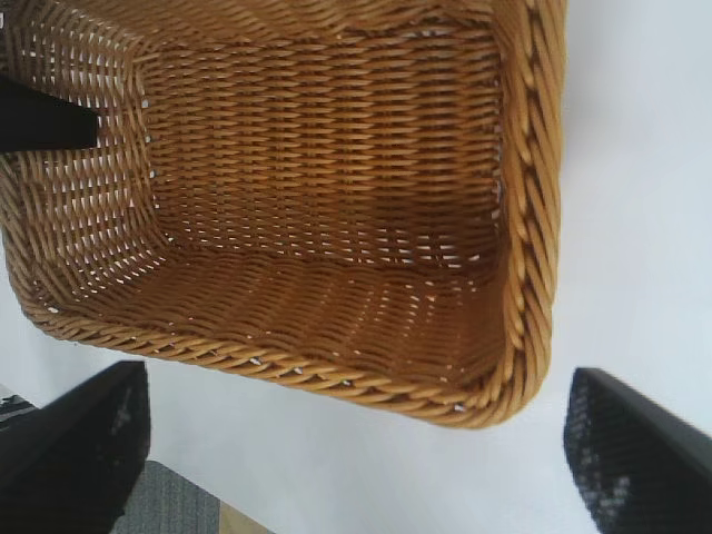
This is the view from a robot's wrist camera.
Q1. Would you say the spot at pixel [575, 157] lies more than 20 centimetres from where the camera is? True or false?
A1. true

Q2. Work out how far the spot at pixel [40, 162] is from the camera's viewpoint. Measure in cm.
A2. Roughly 31.6 centimetres from the viewpoint.

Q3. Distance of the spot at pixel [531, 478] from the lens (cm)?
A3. About 29.9 centimetres.

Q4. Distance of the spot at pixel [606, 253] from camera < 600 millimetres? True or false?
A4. true

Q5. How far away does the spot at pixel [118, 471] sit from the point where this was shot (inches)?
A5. The spot at pixel [118, 471] sits about 4.2 inches away.

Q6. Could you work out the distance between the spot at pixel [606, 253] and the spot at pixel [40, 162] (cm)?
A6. About 29.8 centimetres.

